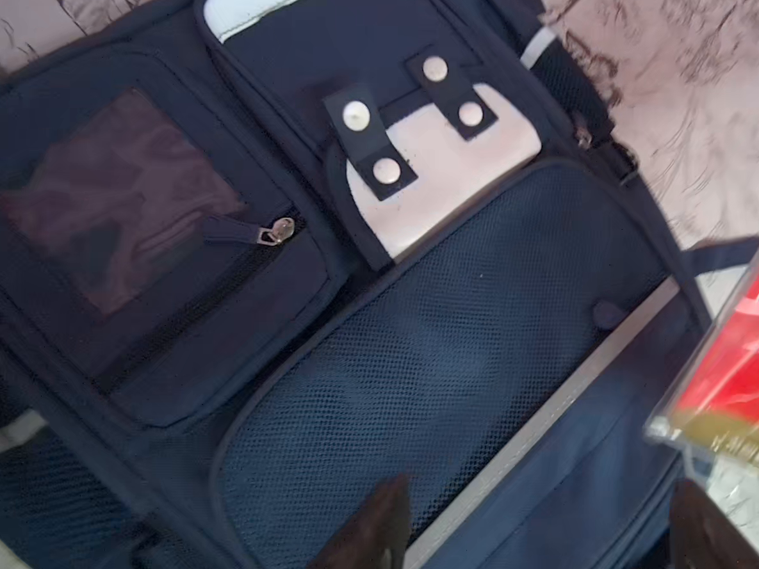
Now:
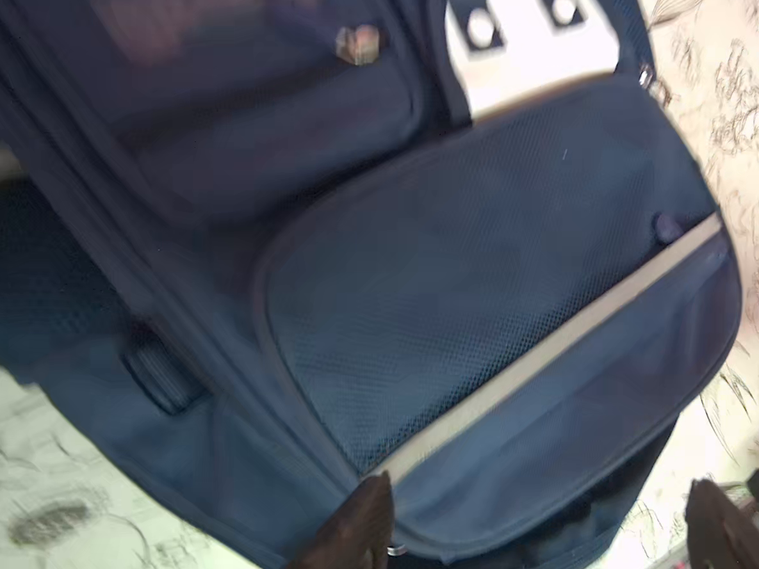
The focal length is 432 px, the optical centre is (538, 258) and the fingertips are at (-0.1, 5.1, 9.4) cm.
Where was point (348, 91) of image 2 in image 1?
[272, 278]
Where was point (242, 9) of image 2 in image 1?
[180, 240]
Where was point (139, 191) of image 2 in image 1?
[121, 427]
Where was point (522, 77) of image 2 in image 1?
[439, 199]
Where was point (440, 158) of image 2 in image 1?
[358, 313]
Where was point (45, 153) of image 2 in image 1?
[57, 408]
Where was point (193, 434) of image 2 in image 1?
out of view
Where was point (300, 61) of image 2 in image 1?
[232, 265]
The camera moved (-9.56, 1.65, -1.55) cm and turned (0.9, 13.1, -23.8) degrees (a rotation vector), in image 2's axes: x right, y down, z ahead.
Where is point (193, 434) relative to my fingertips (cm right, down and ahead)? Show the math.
Same point in image 1: out of view, so can't triangulate
Estimated depth: about 16.8 cm
Right of the camera: about -13.4 cm
Down from the camera: about 6.5 cm
Offset = (right, down, depth) - fingertips = (-13.4, 6.5, 16.8) - (-0.1, 5.1, 9.4) = (-13.3, 1.4, 7.4) cm
Is that point where the fingertips would close? no
